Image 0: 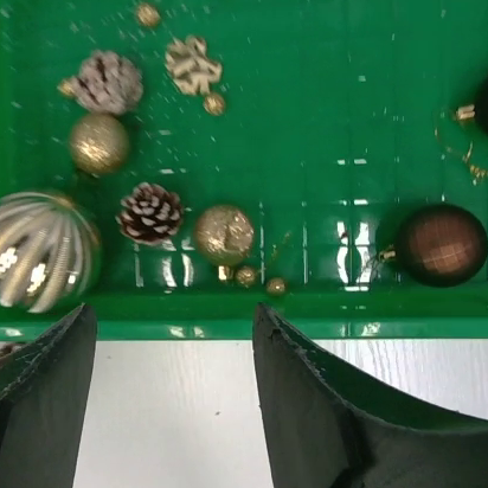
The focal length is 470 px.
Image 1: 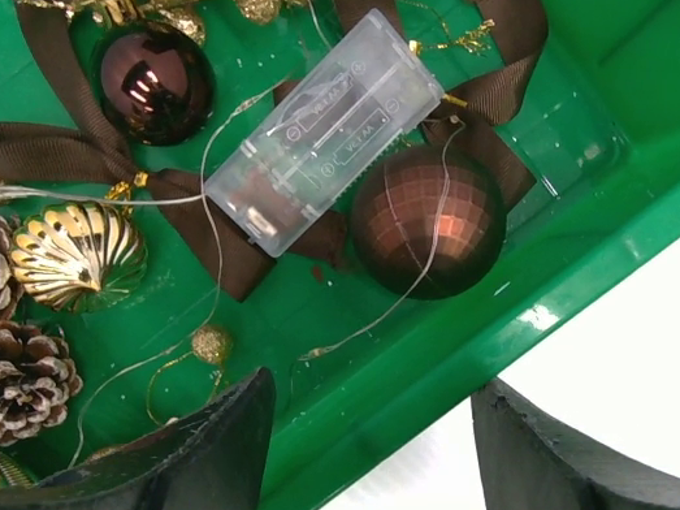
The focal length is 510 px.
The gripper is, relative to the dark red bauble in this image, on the right.
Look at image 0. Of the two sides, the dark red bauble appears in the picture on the right.
